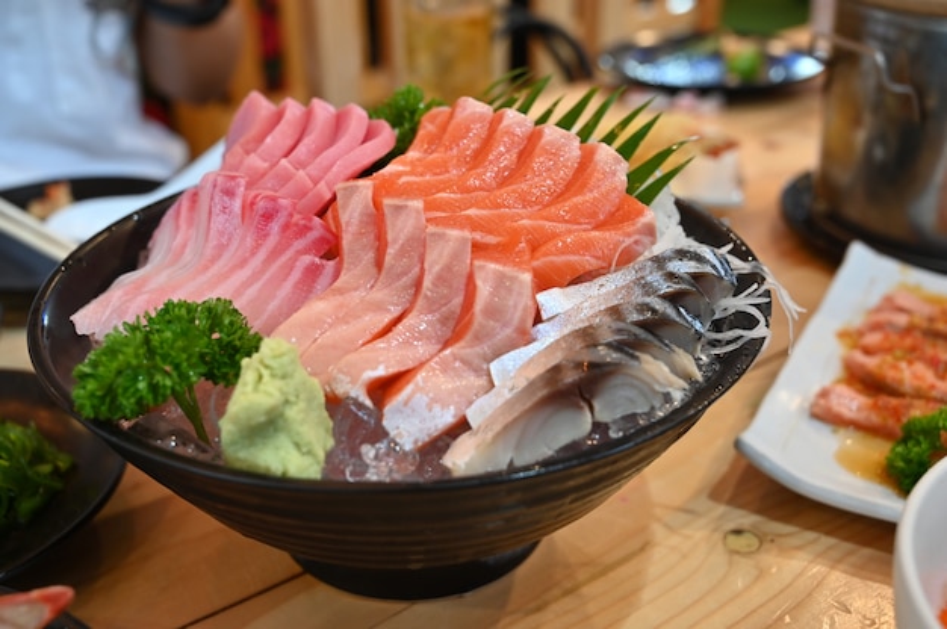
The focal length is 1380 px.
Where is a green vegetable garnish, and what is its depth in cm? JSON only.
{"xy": [589, 126], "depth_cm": 57.0}
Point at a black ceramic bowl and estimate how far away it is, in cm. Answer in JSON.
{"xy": [372, 514], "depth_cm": 39.7}
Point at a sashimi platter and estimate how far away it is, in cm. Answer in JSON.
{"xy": [404, 324], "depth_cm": 45.2}
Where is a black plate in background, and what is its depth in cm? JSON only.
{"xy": [702, 68], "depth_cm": 103.8}
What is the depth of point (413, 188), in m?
0.49
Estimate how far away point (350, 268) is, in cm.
47.2
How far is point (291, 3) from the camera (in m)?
1.33
